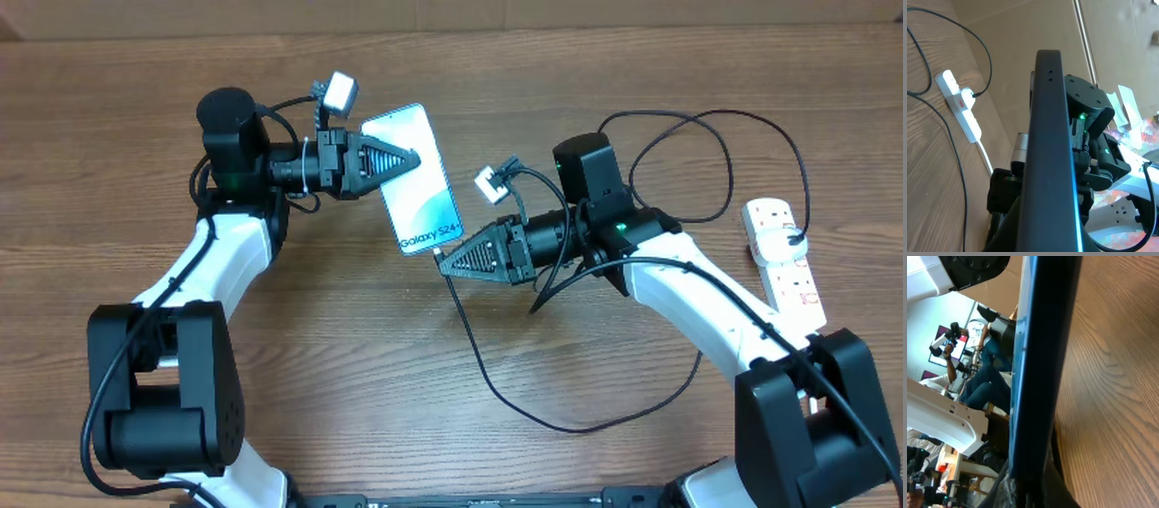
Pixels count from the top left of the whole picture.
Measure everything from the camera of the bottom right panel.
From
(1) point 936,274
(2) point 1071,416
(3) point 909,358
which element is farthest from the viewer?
(3) point 909,358

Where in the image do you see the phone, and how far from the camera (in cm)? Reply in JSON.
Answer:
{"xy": [1042, 361], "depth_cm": 5.5}

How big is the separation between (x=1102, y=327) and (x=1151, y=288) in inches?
4.70

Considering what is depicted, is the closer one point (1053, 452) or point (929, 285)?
point (929, 285)

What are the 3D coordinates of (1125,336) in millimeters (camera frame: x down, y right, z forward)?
(-79, 161, 393)

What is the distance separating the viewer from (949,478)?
6.206ft

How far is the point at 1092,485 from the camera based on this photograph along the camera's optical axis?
0.346 metres

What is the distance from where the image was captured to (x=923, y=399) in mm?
334

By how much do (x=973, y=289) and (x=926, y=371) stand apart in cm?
352.6

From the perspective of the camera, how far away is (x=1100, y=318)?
0.484 metres

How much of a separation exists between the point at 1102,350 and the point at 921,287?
0.332m

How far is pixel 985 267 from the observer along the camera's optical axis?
205mm

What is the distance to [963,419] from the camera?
367 mm

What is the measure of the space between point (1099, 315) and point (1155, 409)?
0.273 metres

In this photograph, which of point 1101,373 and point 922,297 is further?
point 1101,373

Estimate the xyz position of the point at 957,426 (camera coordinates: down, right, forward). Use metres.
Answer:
(0.069, -0.117, 0.356)

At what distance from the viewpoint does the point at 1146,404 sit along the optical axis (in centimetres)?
30.6

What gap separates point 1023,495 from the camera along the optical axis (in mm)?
62
